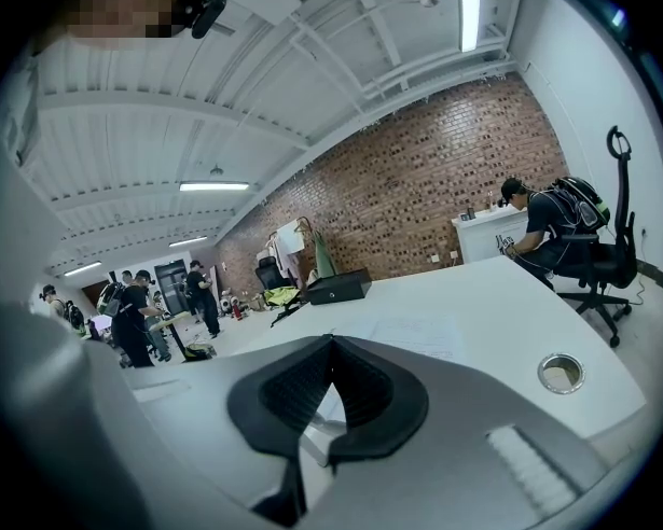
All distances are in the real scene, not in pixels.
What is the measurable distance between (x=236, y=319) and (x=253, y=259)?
1.593 m

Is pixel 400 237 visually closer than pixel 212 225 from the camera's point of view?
Yes

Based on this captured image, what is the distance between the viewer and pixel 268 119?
1.625m

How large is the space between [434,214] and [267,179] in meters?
3.194

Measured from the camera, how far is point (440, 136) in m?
1.383

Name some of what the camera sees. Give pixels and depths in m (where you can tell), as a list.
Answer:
- book (415, 336): 0.274 m
- seated person (549, 228)

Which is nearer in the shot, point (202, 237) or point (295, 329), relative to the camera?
point (295, 329)

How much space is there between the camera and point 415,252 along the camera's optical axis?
197.6cm

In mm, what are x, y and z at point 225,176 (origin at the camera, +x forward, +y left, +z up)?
(2498, 2002, 1647)

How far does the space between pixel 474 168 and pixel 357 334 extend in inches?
87.80

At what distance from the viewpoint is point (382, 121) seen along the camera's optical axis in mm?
1668

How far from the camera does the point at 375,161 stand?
1.902m

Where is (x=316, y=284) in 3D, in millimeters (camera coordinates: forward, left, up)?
(710, 66, -88)

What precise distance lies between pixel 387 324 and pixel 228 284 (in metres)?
6.806

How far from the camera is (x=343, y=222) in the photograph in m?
2.428

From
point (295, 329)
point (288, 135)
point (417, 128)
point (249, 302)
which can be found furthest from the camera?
point (249, 302)

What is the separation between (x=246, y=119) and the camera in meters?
1.305

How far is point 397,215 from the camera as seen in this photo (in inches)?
77.77
